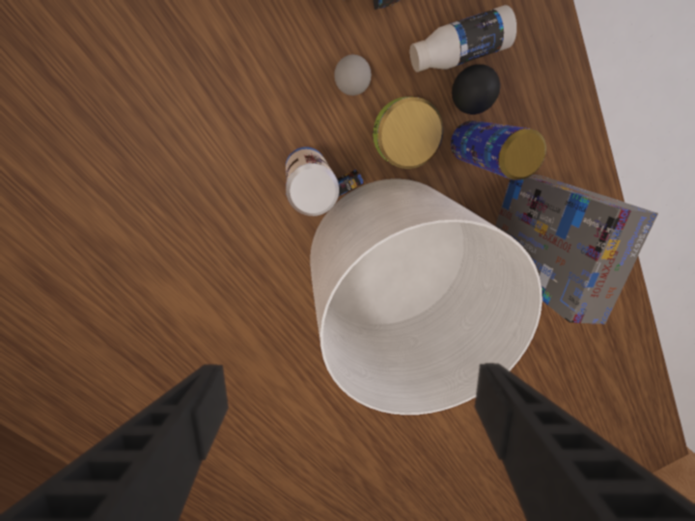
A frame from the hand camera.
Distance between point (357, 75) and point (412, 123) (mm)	87
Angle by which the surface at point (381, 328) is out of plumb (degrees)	3
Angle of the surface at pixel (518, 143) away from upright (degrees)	89
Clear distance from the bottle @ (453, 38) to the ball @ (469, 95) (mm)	5
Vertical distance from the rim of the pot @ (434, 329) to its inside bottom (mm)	186
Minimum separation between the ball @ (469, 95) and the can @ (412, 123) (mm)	23
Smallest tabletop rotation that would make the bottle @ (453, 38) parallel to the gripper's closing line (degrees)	17
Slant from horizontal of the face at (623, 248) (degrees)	0
